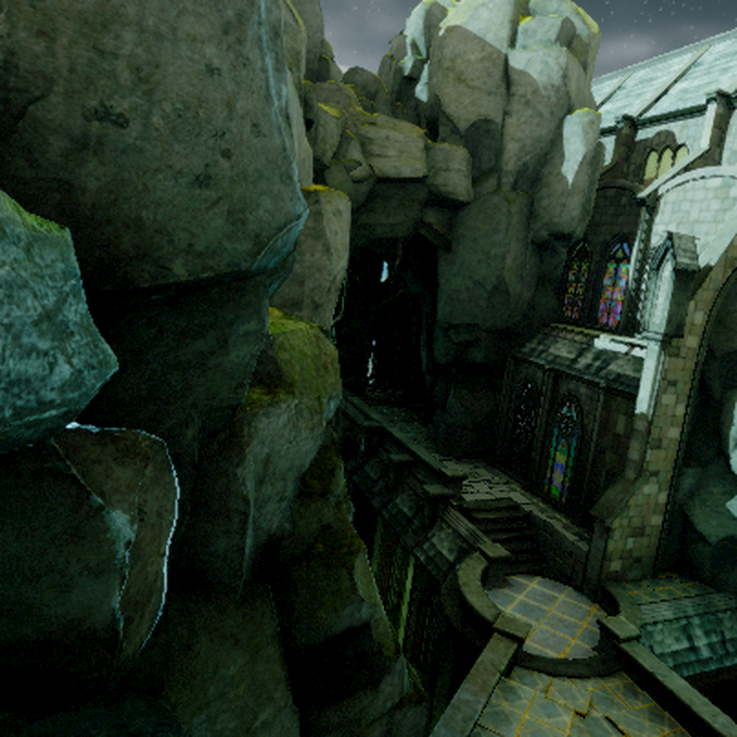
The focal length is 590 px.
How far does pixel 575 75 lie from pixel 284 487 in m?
23.8

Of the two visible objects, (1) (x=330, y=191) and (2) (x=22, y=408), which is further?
(1) (x=330, y=191)

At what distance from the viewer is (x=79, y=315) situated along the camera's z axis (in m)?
4.86

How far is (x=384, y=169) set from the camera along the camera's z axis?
24.5m

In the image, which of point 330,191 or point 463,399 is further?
point 463,399

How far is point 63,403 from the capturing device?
4.76 meters

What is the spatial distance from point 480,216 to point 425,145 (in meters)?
3.98

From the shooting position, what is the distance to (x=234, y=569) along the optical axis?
943cm

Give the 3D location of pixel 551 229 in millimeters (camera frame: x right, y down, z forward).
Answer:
(8373, -6361, 25825)

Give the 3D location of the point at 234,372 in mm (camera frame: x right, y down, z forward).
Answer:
(-1722, 37, 7924)

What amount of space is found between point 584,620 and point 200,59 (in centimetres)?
1967

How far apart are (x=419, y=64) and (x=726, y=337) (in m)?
25.7

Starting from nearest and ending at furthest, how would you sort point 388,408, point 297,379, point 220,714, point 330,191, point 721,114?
point 220,714 → point 297,379 → point 330,191 → point 721,114 → point 388,408

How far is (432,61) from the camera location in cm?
2819

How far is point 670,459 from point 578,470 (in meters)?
4.10

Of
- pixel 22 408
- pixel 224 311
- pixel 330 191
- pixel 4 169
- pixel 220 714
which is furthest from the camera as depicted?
pixel 330 191

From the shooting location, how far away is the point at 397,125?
24.8 metres

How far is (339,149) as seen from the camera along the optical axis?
2337cm

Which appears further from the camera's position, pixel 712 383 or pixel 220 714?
pixel 712 383

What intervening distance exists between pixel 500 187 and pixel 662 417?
42.1ft

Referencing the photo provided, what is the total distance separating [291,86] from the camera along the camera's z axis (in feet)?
44.3

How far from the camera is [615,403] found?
21690 millimetres

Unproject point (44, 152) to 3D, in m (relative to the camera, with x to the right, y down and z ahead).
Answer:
(-2.60, -1.76, 5.02)
